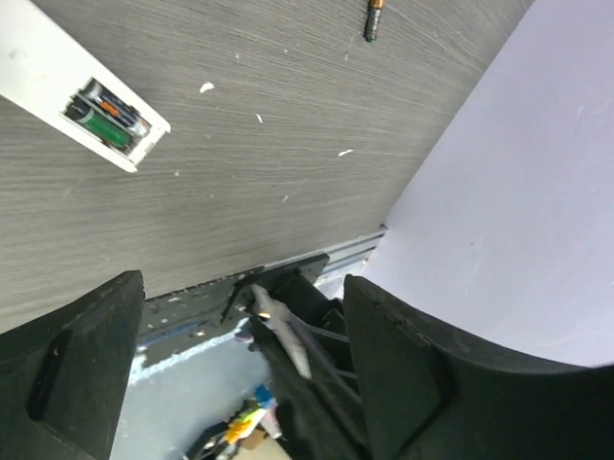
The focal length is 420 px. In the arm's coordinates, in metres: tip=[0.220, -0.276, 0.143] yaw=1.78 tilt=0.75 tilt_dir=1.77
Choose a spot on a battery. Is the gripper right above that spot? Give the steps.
Battery: pixel (81, 112)
Spot straight below the gripper: (85, 137)
Gap right in the picture ~ 0.003 m
Gap up in the picture ~ 0.014 m
Picture right, in the arm's axes = (cos(yaw), sin(yaw)) = (cos(1.78), sin(1.78)) = (-0.208, 0.978)
Picture up, in the arm's axes = (-sin(yaw), cos(yaw)) = (-0.978, -0.208)
Move = gap right * picture right + gap up * picture up = 0.003 * (-0.208, 0.978) + 0.014 * (-0.978, -0.208) = (-0.014, 0.000) m
New position = tip + move = (0.220, -0.276) + (-0.014, 0.000) = (0.206, -0.276) m
Distance to move = sqrt((-0.014)**2 + 0.000**2) = 0.014 m
Lined up (within 0.02 m)? 0.014 < 0.02, so yes
